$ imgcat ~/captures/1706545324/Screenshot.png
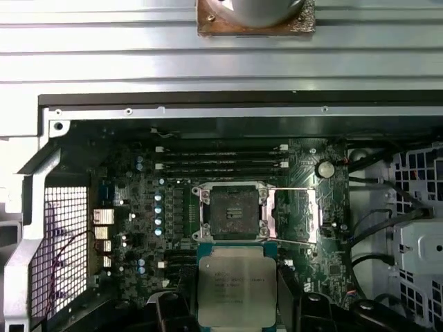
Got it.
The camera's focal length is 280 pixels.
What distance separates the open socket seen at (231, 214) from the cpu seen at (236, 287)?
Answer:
7.3 inches.
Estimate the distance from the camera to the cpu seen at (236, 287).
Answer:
5.9 inches.
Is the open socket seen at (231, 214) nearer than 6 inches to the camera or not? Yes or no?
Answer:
No.
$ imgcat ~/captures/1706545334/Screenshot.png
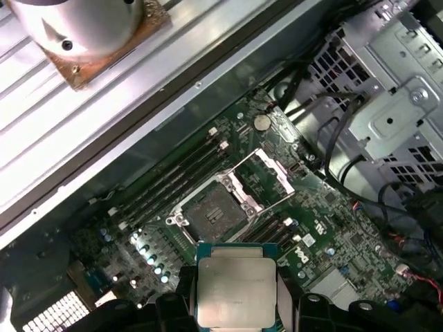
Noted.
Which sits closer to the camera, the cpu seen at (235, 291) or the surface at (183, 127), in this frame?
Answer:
The cpu seen at (235, 291).
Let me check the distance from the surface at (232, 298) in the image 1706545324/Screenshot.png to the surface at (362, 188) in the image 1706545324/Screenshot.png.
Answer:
10.8 inches.
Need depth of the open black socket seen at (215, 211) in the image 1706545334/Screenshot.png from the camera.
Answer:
12.9 inches.
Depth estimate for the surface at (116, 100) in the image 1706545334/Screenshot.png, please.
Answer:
14.1 inches.
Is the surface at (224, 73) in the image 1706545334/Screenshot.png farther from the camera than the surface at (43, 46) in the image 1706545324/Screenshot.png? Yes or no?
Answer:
No.
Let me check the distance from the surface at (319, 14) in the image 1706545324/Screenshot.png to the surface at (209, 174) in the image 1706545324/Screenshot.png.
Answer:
10.5 inches.
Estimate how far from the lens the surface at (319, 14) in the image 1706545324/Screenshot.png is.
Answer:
14.6 inches.
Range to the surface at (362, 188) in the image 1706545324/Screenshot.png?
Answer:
14.0 inches.
